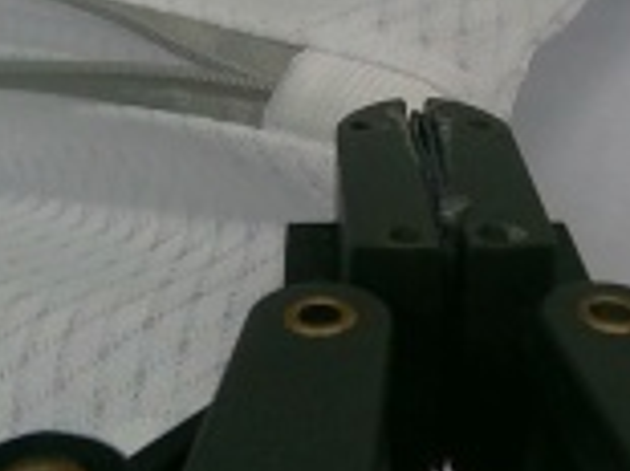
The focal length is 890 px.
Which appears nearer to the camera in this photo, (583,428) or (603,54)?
(583,428)

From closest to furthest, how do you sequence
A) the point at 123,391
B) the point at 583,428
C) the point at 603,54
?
1. the point at 583,428
2. the point at 123,391
3. the point at 603,54

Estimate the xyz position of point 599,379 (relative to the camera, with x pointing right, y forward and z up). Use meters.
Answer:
(0.021, 0.065, -0.010)

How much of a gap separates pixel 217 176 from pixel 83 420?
2.20 inches

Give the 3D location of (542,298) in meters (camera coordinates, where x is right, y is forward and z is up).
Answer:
(0.020, 0.079, -0.006)

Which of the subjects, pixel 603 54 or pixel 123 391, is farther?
pixel 603 54

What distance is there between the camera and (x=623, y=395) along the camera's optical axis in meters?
0.063

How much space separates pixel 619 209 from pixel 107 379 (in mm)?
103

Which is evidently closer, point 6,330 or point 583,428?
point 583,428

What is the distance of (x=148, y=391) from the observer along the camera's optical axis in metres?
0.156

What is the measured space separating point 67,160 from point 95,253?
0.029 m

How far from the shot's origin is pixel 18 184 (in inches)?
7.87

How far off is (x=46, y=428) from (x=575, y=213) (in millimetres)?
106

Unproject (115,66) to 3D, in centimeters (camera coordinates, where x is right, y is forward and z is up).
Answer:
(-4.7, 21.1, 4.0)

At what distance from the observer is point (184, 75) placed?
0.683 ft

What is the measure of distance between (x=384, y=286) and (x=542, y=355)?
0.052ft

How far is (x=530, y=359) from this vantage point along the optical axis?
75 millimetres

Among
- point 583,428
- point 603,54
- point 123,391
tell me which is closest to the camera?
point 583,428

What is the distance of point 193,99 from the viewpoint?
20.5cm

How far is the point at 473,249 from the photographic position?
0.078m

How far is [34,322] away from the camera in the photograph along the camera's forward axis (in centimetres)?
17.2

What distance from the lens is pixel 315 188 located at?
16.9 centimetres
